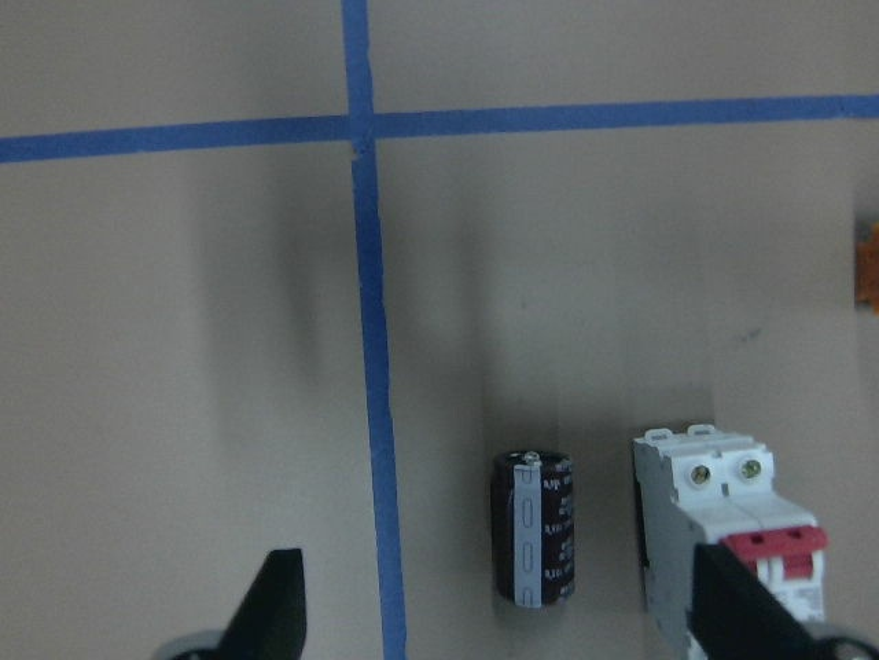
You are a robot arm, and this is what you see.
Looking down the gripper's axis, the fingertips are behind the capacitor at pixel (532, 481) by 0.07 m.
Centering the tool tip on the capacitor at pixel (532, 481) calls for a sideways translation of 0.02 m to the right.
